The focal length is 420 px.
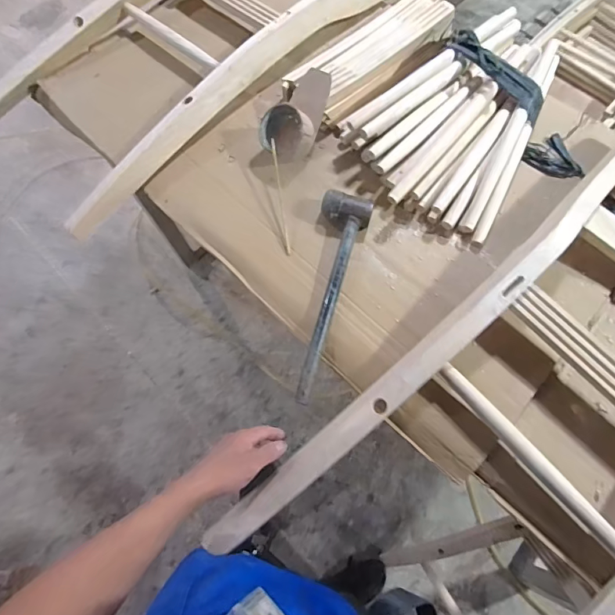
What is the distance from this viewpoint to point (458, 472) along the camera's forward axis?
1.817ft

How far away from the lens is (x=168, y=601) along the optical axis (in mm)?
478

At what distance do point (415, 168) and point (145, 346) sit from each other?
1.160 meters

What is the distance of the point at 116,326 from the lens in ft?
4.899

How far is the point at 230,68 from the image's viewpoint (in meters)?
0.717

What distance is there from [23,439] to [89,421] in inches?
7.91

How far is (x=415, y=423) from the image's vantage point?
572mm

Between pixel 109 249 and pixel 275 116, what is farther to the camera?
pixel 109 249

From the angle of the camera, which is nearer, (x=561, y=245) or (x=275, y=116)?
(x=561, y=245)

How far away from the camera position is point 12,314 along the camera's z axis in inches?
59.64

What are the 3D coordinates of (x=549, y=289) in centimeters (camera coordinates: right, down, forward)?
(37.2, -2.8, 61.9)

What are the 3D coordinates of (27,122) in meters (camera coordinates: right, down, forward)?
(-1.153, -0.767, 1.753)

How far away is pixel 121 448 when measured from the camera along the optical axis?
1340mm

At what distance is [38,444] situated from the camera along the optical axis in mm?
1370

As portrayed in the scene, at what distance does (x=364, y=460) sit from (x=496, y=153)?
3.229ft

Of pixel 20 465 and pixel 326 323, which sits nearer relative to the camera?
pixel 326 323

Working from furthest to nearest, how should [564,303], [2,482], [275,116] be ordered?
[2,482], [275,116], [564,303]

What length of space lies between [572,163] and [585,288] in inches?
9.50

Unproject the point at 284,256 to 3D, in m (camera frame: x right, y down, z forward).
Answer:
(-0.035, -0.081, 0.659)

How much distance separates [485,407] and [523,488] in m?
0.112

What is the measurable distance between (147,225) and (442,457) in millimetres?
1360

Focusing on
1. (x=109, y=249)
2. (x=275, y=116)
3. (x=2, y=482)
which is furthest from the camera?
(x=109, y=249)

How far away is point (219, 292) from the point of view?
1503 millimetres
